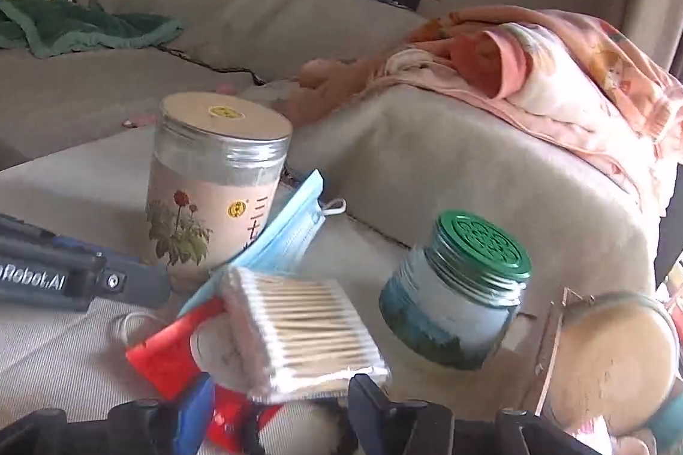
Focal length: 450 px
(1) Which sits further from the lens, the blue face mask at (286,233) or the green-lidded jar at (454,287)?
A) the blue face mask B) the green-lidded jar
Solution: A)
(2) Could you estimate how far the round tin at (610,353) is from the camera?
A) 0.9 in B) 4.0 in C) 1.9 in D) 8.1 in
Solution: D)
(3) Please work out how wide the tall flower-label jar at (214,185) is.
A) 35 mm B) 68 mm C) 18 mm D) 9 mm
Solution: B)
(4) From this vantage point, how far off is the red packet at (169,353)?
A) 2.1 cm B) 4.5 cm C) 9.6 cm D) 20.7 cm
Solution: D)
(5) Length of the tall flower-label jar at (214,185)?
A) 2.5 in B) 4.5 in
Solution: B)
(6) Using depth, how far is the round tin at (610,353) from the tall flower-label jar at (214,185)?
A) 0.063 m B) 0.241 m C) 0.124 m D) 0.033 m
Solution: B)
